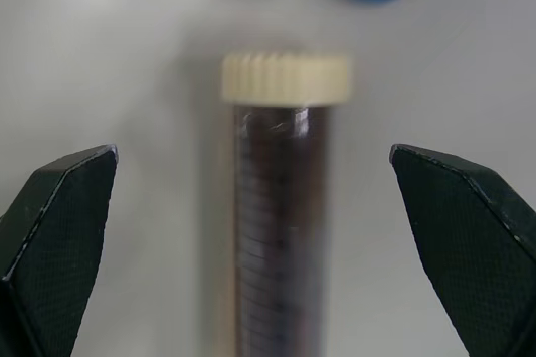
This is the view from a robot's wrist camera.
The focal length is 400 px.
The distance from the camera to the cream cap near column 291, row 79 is 10.9 centimeters.
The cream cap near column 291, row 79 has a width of 1.5 centimeters.
